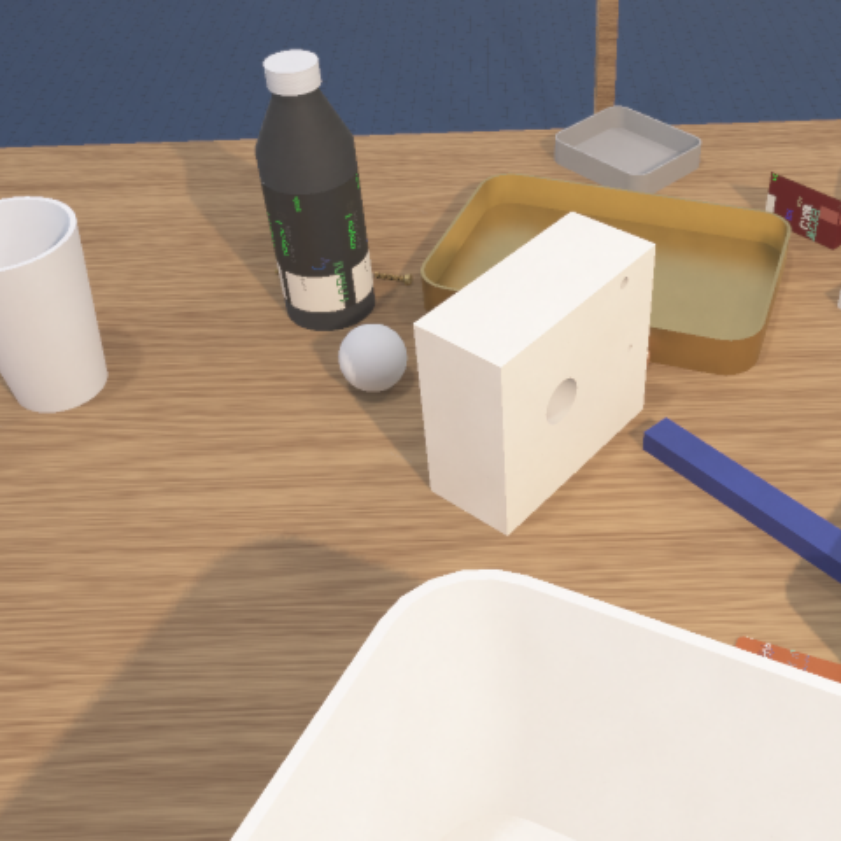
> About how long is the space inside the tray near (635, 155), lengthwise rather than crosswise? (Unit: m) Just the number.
0.089
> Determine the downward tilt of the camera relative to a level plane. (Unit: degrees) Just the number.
42
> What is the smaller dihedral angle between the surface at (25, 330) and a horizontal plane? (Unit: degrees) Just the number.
84
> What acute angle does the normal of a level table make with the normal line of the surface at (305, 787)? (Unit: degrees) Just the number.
90
